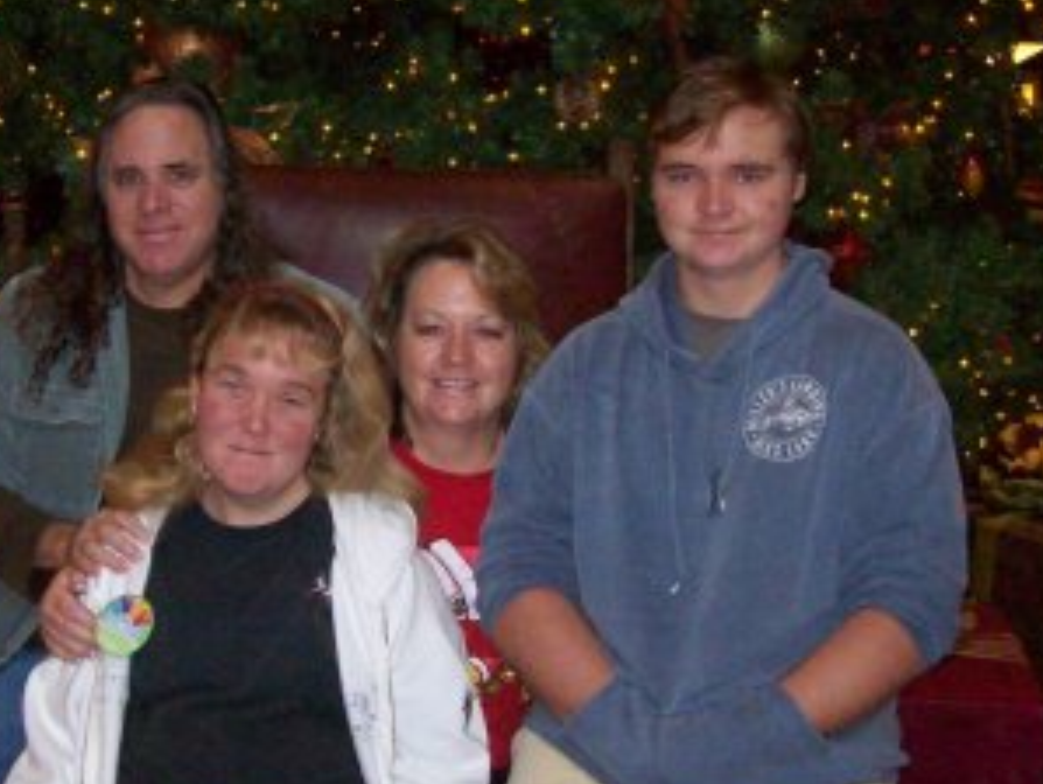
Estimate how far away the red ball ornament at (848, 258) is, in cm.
383.0
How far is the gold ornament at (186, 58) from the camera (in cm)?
382.4
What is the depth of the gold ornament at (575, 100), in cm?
384.4
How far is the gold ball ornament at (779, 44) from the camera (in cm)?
388.1
